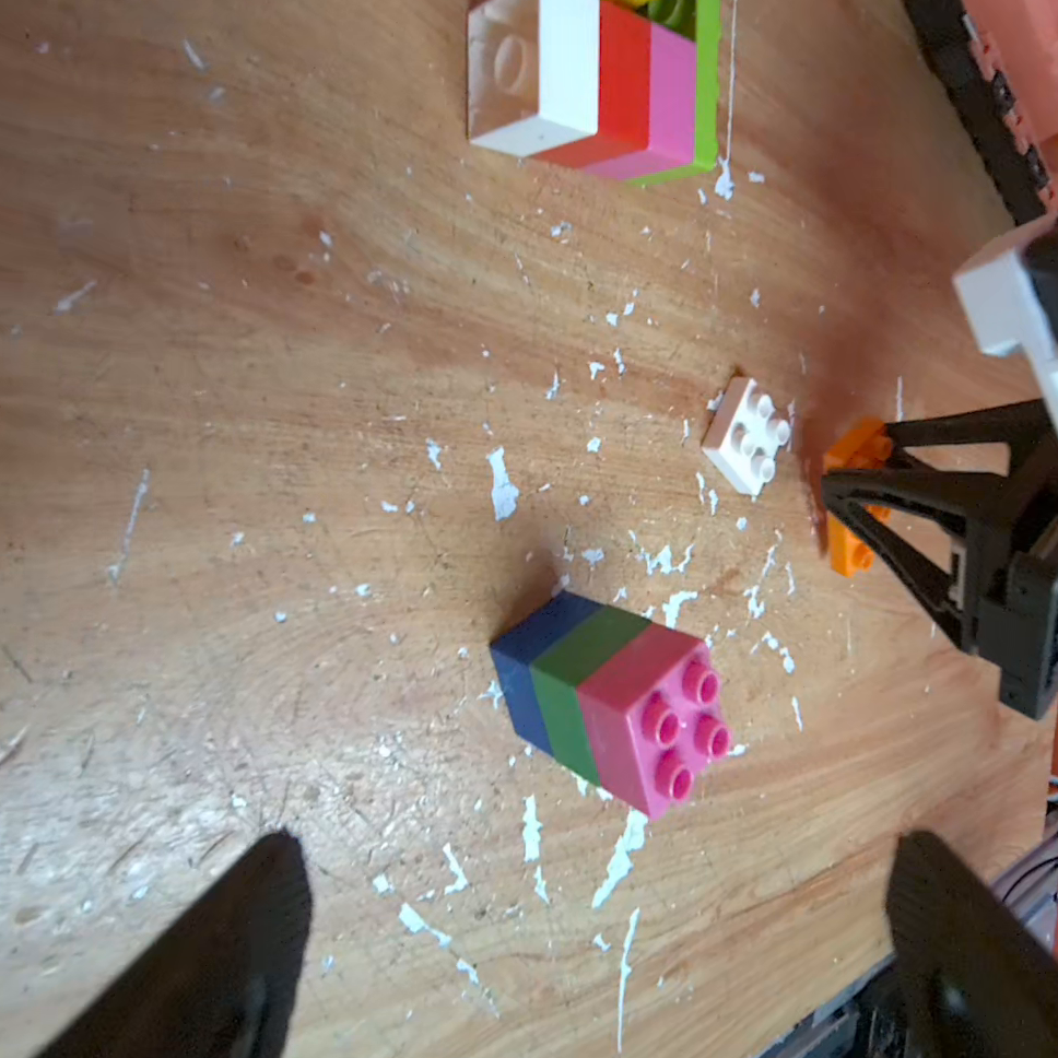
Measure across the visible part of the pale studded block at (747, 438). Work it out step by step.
Actual span ≈ 3.4 cm
Opposite edges: (729, 481), (767, 394)
Span in the image = √((767 - 729)² + (481 - 394)²) = 95 px
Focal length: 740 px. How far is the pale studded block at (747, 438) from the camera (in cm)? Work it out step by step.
Distance from the camera = focal length × actual span / span in the image = 740 × 3.4 / 95 = 26.5 cm
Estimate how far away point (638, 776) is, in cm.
18.1
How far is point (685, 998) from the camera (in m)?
0.297
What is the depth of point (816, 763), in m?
0.356
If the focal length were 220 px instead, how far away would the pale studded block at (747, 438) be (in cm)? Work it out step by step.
Distance from the camera = focal length × actual span / span in the image = 220 × 3.4 / 95 = 7.9 cm
